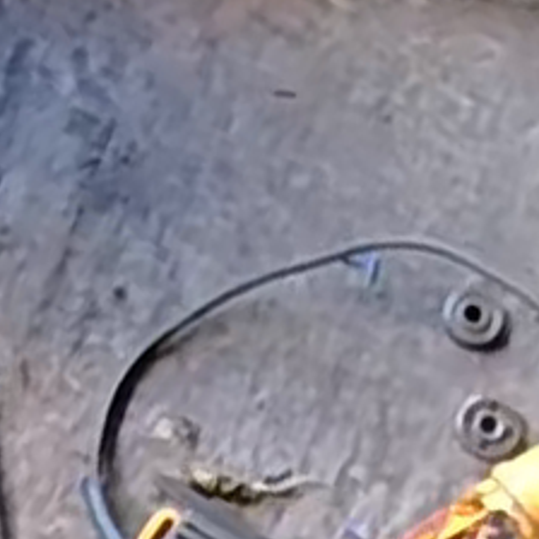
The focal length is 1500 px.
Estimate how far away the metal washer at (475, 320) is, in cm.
74.4
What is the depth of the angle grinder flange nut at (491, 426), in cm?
72.3
